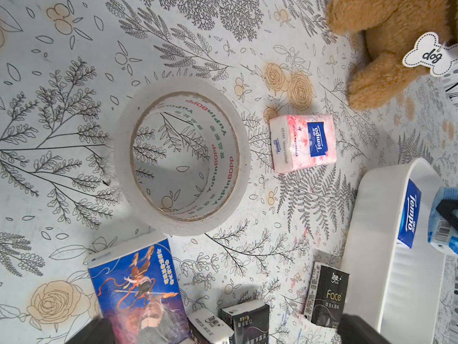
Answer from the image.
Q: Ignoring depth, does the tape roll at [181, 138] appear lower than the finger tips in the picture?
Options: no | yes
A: no
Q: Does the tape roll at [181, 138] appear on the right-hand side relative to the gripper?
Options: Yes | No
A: No
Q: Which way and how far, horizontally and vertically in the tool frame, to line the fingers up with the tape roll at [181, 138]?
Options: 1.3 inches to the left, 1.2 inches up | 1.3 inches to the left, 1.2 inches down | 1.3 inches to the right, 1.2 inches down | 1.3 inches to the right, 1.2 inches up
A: 1.3 inches to the left, 1.2 inches up
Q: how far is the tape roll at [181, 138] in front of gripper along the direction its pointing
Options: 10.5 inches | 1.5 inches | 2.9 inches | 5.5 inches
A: 5.5 inches
